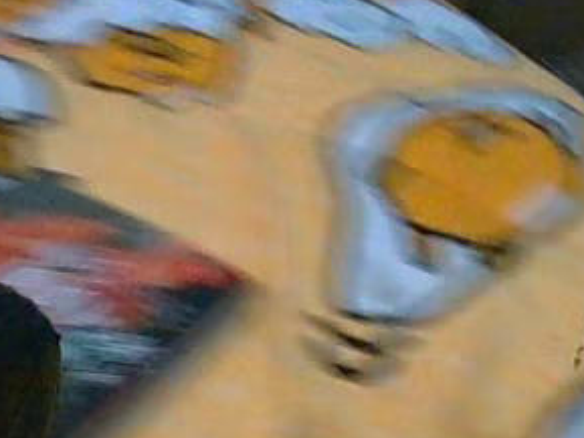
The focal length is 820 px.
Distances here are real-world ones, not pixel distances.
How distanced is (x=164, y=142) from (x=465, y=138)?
0.17 meters

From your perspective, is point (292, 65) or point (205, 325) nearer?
point (205, 325)

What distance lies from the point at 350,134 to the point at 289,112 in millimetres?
43

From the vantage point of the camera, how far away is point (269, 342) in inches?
13.49

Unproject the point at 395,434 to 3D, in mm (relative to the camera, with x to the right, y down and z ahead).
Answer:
(41, 86, 327)

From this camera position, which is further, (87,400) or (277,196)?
(277,196)

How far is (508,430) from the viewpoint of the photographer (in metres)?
0.34

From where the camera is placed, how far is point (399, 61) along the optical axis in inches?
22.66

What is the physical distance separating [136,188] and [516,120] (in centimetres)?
24.3

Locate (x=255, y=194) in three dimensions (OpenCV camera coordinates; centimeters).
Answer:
(-1.9, -1.2, 42.0)

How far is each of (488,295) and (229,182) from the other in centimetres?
14.2

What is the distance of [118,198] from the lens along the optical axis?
0.41m

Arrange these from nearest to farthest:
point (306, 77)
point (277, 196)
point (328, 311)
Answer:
point (328, 311) → point (277, 196) → point (306, 77)

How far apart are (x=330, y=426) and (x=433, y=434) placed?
4.3 centimetres

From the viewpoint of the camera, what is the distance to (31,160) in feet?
1.42

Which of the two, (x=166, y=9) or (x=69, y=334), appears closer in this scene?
(x=69, y=334)

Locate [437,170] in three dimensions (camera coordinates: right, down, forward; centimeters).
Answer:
(7.9, -2.6, 45.7)

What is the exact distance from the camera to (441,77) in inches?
21.96

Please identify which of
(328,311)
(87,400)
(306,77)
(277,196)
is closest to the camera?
(87,400)

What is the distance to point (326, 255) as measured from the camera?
38.9 centimetres

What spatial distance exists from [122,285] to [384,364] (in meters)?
0.12

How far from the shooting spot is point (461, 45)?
0.62 meters

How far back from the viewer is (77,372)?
0.31 metres
